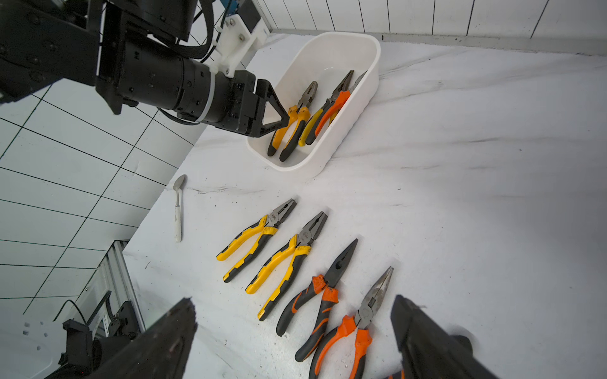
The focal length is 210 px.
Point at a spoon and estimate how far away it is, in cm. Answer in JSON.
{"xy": [182, 178], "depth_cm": 55.4}
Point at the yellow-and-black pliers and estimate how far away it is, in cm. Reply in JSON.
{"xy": [270, 221], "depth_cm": 36.4}
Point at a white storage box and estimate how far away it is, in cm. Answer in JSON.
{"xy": [336, 53], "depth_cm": 40.5}
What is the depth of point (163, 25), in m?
0.17
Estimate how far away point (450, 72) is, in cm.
32.0
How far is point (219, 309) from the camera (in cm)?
36.8
